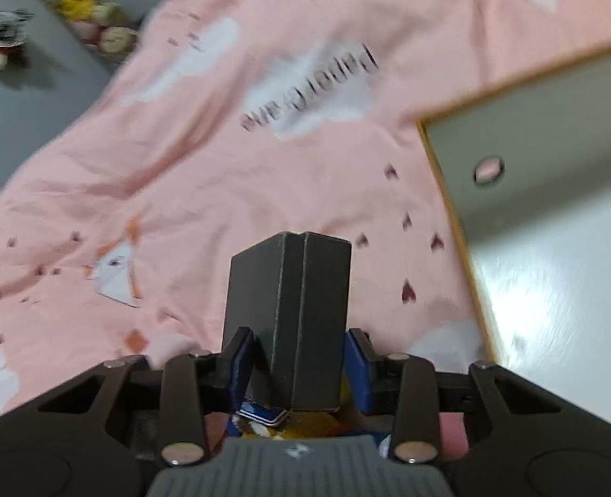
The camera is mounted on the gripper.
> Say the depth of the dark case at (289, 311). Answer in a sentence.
The dark case at (289, 311) lies at roughly 12.7 centimeters from the camera.
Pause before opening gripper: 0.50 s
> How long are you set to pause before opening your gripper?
I am set to pause for 0.50 s.
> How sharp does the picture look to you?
It is rather soft overall, with the background fabric noticeably blurred.
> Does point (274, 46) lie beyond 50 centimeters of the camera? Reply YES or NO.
NO
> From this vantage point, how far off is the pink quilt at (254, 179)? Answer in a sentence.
In this image, the depth of the pink quilt at (254, 179) is roughly 40.0 centimeters.
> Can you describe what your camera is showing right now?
My black gripper is around a dark, box-like object above pink printed fabric, with a pale, glossy panel edged in yellowish-brown on the right.
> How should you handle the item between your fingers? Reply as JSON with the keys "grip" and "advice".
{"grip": "gentle but secure", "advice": "Keep the fingers on opposite sides, move slowly, and lower it onto a stable surface before letting go."}
